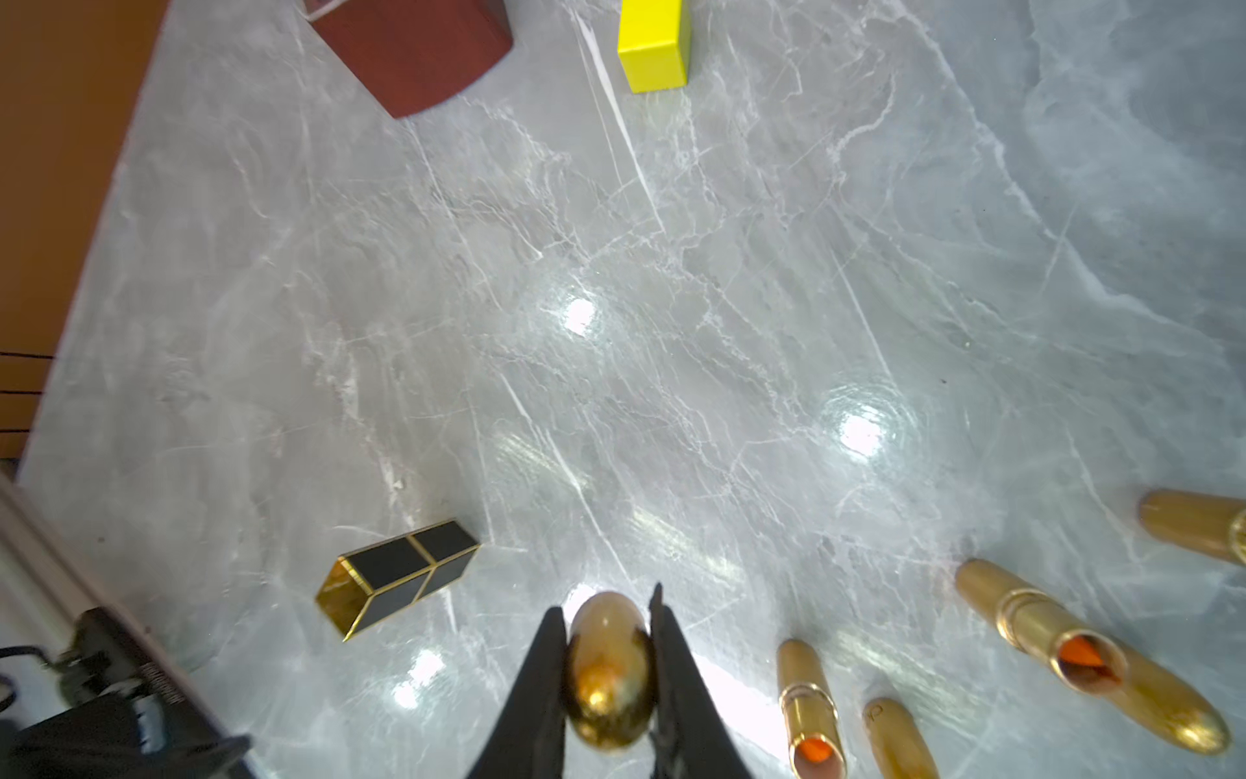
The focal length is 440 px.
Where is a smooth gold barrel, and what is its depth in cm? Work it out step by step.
Position in the image: (811, 718)
Opposite edges: (783, 714), (833, 706)
Size in pixels = √((833 - 783)² + (714 - 706)²) = 51 px
Physical size ≈ 1.8 cm
Depth = focal length · physical size / size in pixels = 440 · 1.8 / 51 = 15.5 cm
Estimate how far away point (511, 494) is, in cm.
24.0
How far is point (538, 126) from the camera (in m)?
0.253
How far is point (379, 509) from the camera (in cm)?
26.7
